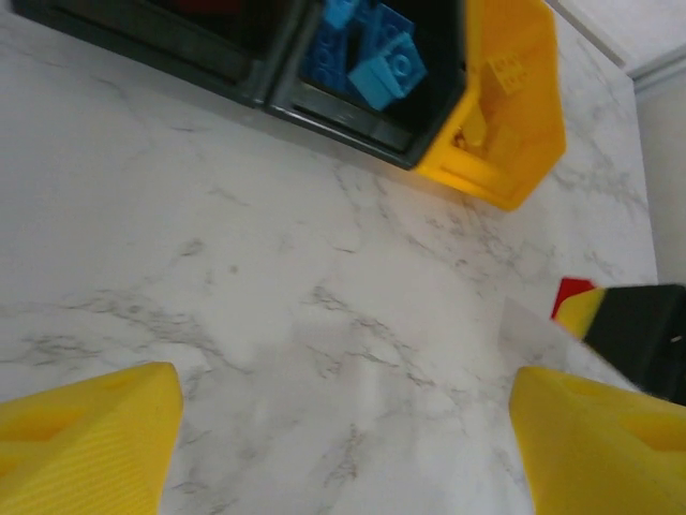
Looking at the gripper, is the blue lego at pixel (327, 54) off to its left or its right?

Left for the blue lego at pixel (327, 54).

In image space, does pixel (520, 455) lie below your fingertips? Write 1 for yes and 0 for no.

1.

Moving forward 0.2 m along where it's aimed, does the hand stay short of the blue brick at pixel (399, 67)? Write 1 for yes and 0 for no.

1

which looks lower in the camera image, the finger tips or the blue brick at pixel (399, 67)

The finger tips are lower in the camera image.

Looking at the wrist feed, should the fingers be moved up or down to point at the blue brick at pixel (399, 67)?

Move up in the image.

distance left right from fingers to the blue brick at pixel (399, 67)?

Looks like 0.035 m right.

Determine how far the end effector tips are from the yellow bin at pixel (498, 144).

Close to 0.308 m.

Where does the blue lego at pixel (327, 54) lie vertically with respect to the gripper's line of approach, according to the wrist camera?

It's 0.052 m up.

